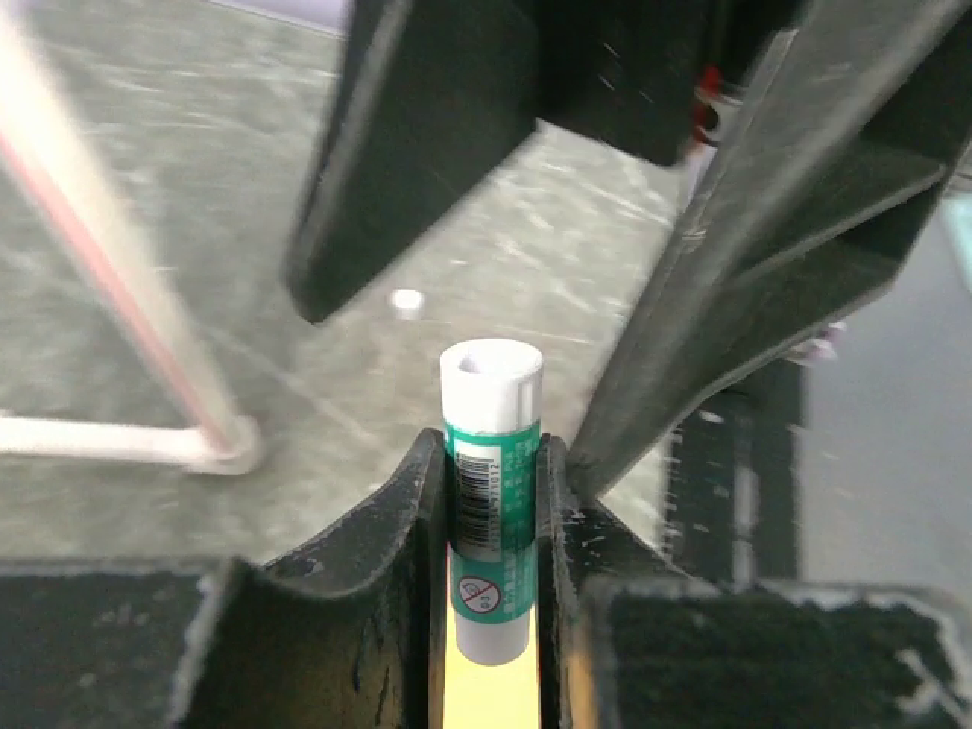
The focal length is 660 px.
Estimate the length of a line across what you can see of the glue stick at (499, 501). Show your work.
Actual size ≈ 1.3 cm
Edge pixels: (448, 501), (533, 501)
Size in the image = 533 − 448 = 85 px
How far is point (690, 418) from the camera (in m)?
0.576
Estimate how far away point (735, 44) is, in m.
0.137
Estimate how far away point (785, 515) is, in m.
0.543
